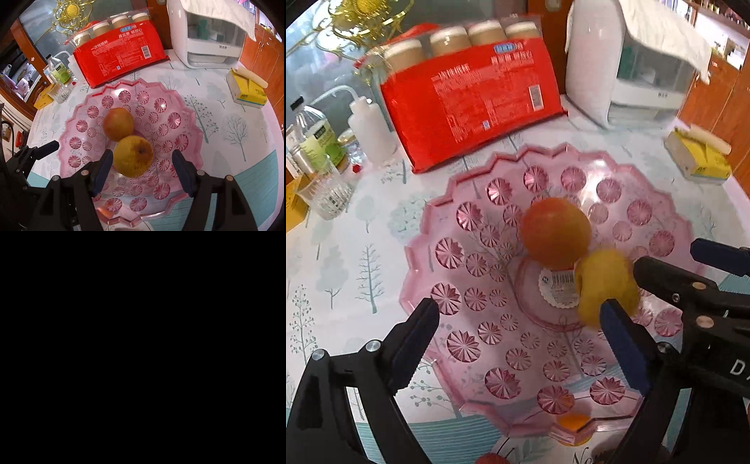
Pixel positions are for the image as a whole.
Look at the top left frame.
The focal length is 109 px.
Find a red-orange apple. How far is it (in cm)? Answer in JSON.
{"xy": [118, 123], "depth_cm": 18.5}
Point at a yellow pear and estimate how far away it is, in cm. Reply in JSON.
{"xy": [133, 156], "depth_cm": 14.1}
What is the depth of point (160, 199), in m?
0.125
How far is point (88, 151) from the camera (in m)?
0.215
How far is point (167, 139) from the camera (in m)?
0.194
